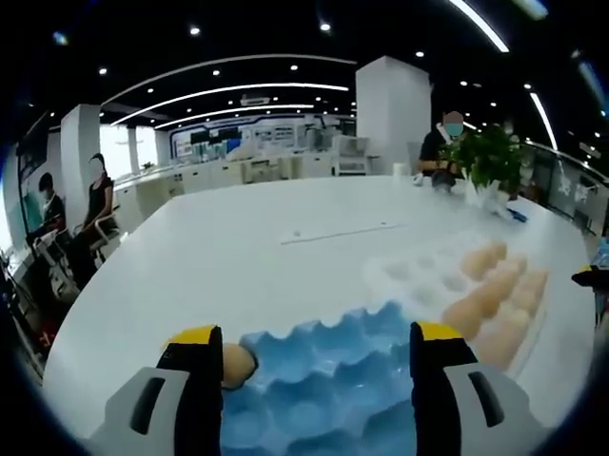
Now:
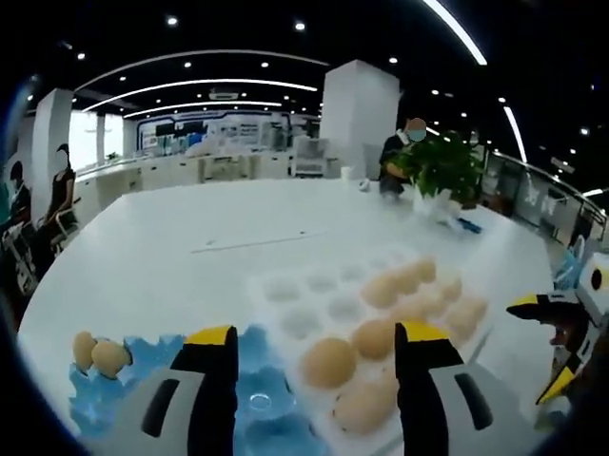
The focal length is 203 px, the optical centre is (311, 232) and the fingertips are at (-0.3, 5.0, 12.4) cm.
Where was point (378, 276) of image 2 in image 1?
[470, 253]
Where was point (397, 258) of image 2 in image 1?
[473, 241]
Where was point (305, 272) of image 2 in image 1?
[409, 254]
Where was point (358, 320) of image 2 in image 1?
[465, 290]
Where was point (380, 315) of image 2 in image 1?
[479, 285]
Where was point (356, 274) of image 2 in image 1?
[450, 254]
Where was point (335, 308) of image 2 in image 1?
[445, 281]
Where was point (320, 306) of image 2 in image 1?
[434, 280]
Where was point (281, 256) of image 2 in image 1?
[372, 245]
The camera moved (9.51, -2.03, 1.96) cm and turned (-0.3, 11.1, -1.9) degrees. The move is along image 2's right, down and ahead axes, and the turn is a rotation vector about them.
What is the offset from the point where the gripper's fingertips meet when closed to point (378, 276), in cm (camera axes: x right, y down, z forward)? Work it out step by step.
Match in image 1: (470, 253)
Lens distortion: too large to triangulate
Estimated depth ≈ 24.2 cm
Right of the camera ≈ 8.5 cm
Down from the camera ≈ 5.5 cm
From the fingertips = (right, down, depth) − fingertips = (8.5, 5.5, 24.2) − (-0.3, 5.0, 12.4) = (8.8, 0.5, 11.8) cm
Between the fingers? no
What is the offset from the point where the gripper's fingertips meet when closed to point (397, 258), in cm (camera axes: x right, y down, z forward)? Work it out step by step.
Match in image 1: (473, 241)
Lens distortion: too large to triangulate
Estimated depth ≈ 32.1 cm
Right of the camera ≈ 14.6 cm
Down from the camera ≈ 4.4 cm
From the fingertips = (right, down, depth) − fingertips = (14.6, 4.4, 32.1) − (-0.3, 5.0, 12.4) = (14.9, -0.6, 19.7) cm
Between the fingers? no
